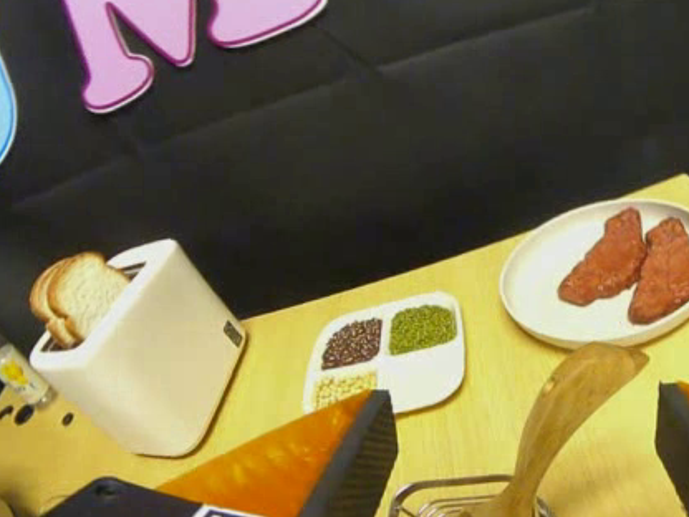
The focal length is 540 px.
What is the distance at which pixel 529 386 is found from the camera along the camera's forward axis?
392 millimetres

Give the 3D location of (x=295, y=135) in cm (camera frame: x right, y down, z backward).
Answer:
(-6.6, -17.0, -65.2)

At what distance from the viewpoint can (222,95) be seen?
2.060 feet

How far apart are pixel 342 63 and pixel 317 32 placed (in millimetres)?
54

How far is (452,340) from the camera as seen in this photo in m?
0.47

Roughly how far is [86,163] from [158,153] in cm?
12.3

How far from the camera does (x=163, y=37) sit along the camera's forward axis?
0.59 m

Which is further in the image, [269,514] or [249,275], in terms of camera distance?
[249,275]

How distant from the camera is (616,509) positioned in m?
0.27

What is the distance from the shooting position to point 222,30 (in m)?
0.59

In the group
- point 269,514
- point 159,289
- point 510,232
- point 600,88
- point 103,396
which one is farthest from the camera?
point 510,232

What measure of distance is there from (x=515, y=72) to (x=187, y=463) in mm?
647

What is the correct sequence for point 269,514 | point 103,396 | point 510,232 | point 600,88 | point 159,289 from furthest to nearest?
point 510,232 → point 600,88 → point 159,289 → point 103,396 → point 269,514

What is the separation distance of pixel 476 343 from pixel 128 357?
0.32m

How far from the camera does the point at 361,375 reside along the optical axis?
481mm

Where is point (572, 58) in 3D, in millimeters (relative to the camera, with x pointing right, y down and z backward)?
(287, -292, -593)

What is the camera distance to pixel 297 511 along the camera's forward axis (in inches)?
3.83

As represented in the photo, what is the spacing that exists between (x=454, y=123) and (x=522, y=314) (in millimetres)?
320

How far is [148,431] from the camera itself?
1.549ft

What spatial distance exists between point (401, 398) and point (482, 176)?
1.250ft

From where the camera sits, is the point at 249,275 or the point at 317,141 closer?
the point at 317,141

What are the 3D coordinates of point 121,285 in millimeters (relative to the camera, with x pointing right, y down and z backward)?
(-236, 42, -519)

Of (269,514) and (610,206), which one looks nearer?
(269,514)
